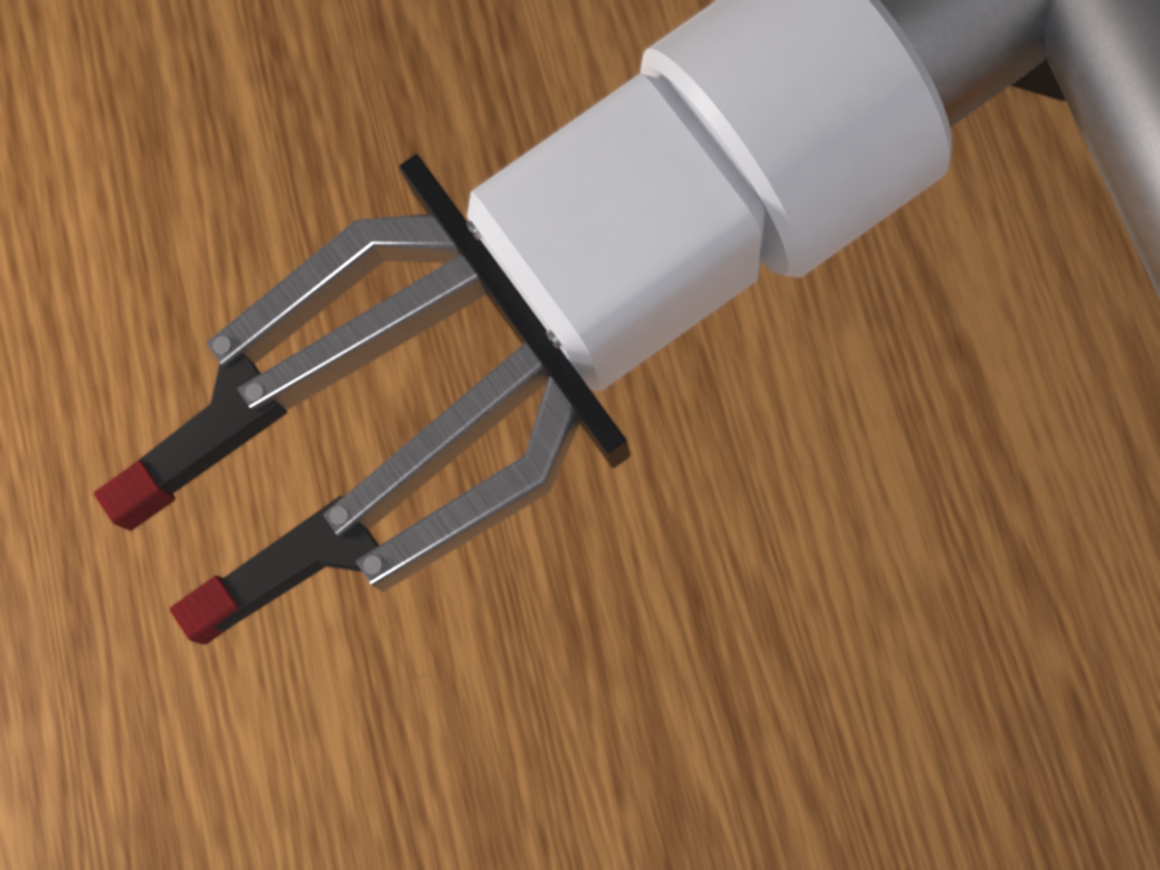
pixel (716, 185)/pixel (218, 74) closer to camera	Pixel (716, 185).
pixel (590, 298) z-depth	0.434 meters.
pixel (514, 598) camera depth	0.692 meters.
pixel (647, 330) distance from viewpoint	0.453 meters.
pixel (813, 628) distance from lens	0.688 meters.
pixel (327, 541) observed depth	0.450 meters.
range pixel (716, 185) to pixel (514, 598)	0.288 meters.
